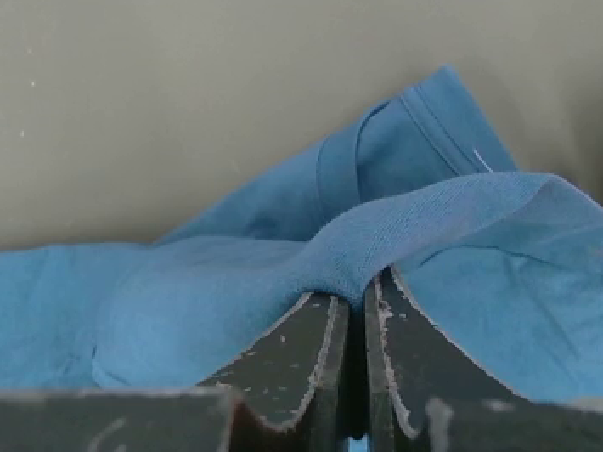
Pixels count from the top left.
1. Which is farther from the spot the photo was taken from, the point at (501, 418) or the point at (408, 376)?
The more distant is the point at (408, 376).
2. i need the depth for the point at (184, 109)
It's roughly 14.0 inches from the lens.
3. Range to the point at (267, 206)?
The depth is 13.2 inches.
4. Between the point at (104, 231) and the point at (401, 386), what's closest to the camera?
That's the point at (401, 386).
5. From the camera, how far is the point at (78, 63)?
Approximately 14.3 inches.
